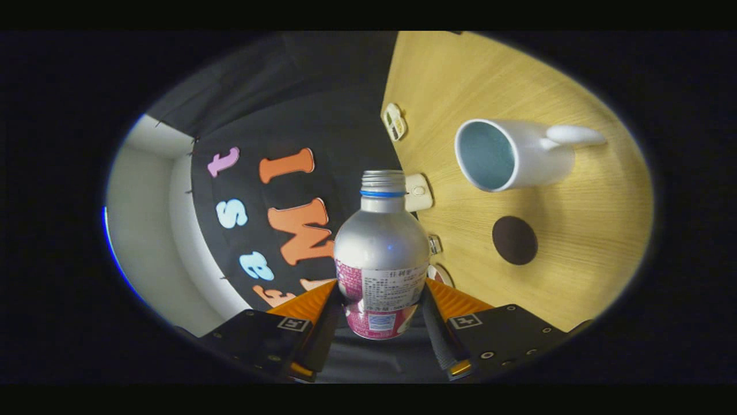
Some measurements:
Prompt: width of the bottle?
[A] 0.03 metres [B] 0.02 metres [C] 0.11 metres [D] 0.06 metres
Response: [D] 0.06 metres

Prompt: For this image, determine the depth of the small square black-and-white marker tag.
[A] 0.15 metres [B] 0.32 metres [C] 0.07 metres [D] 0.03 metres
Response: [C] 0.07 metres

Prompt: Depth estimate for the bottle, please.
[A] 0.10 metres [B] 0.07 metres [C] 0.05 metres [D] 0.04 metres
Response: [A] 0.10 metres

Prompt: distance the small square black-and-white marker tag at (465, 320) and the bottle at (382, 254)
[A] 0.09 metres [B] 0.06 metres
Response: [B] 0.06 metres

